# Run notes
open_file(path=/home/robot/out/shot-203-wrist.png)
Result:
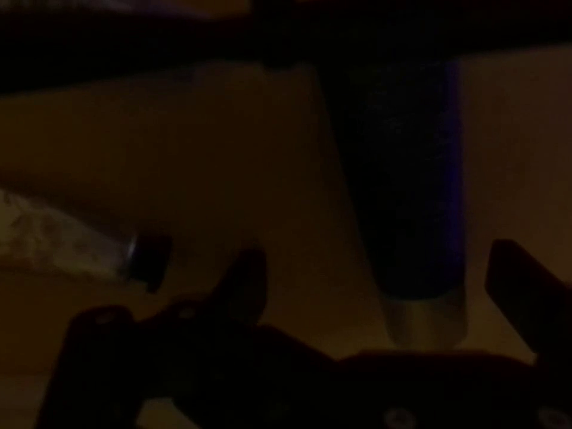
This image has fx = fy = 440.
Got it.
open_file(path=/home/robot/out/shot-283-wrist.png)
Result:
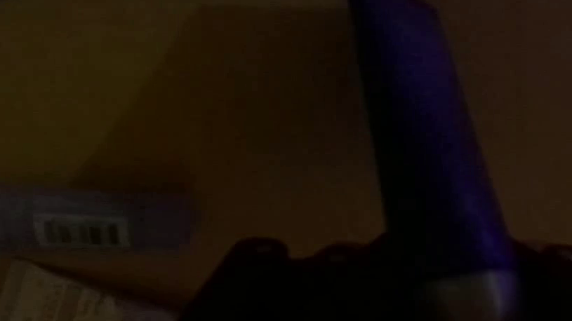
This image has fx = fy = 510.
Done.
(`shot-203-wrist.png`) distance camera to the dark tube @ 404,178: 13.4 centimeters.
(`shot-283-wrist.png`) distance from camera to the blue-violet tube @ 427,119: 12.5 centimeters.
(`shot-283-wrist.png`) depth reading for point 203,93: 18.0 centimeters.
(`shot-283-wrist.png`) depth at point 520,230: 21.2 centimeters.
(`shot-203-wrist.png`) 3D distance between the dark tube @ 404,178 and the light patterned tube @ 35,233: 11.2 centimeters.
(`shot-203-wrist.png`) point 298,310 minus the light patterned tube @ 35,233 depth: 4.2 centimeters.
